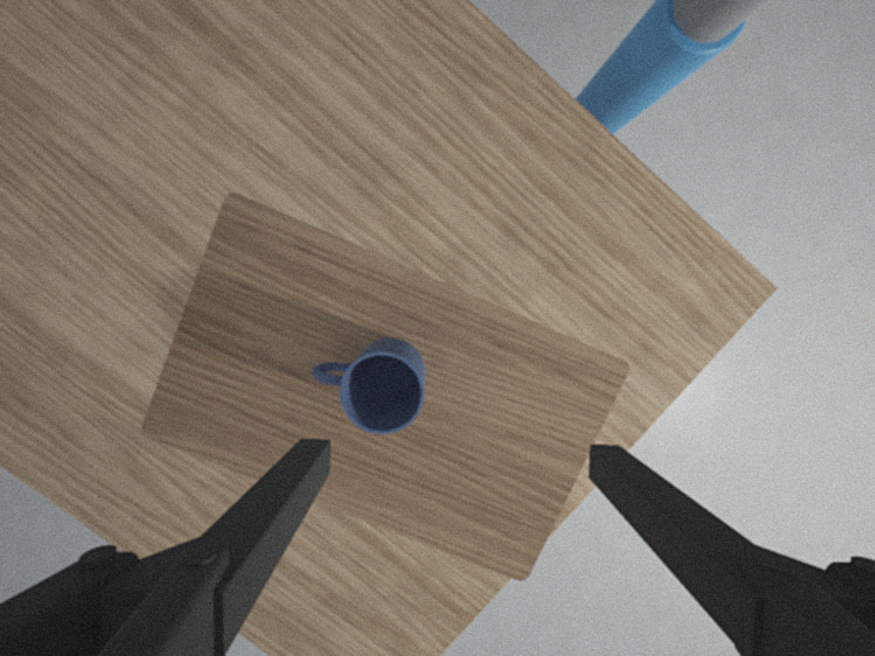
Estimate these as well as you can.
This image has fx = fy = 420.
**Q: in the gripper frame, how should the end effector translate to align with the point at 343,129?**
Left: 10.3 cm, up: 23.0 cm.

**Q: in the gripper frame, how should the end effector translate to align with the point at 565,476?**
Right: 15.4 cm, down: 16.8 cm.

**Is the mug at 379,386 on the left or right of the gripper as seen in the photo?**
Left.

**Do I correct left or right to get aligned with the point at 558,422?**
Right.

